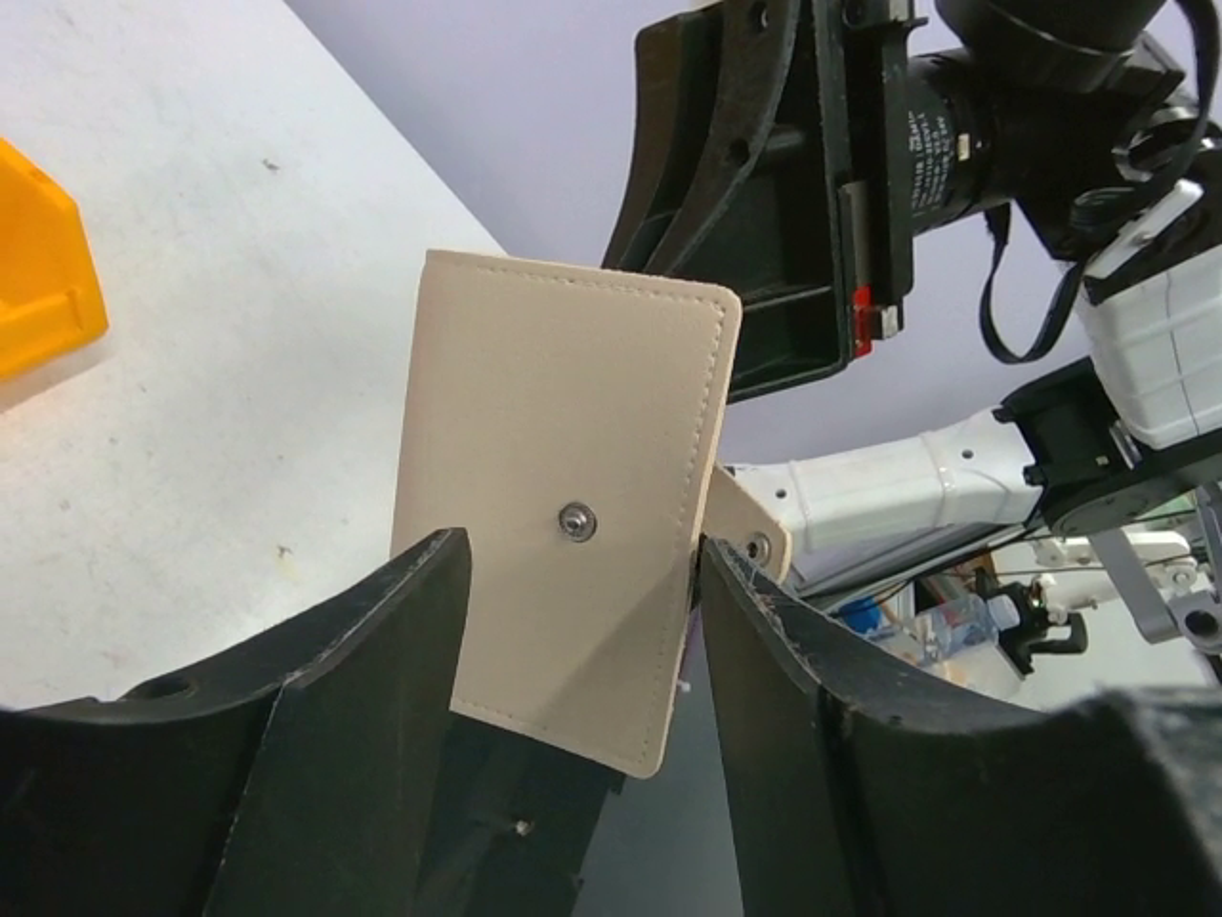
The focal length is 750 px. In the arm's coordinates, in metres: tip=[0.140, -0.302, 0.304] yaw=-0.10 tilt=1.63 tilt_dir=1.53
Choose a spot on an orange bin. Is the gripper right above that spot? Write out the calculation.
Orange bin: at (52, 314)
Where the gripper would land: (95, 860)
Gap right in the picture ≈ -0.128 m
Gap up in the picture ≈ 0.197 m
Picture right, in the arm's axes = (cos(yaw), sin(yaw)) = (cos(-0.10), sin(-0.10)) = (0.995, -0.100)
Picture up, in the arm's axes = (-sin(yaw), cos(yaw)) = (0.100, 0.995)
Move = gap right · picture right + gap up · picture up = -0.128 · (0.995, -0.100) + 0.197 · (0.100, 0.995) = (-0.108, 0.209) m
Goal = tip + move = (0.140, -0.302) + (-0.108, 0.209) = (0.032, -0.093) m
Length of the move = √((-0.108)² + 0.209²) = 0.235 m
Lined up (within 0.02 m)? 0.235 ≥ 0.02, so no
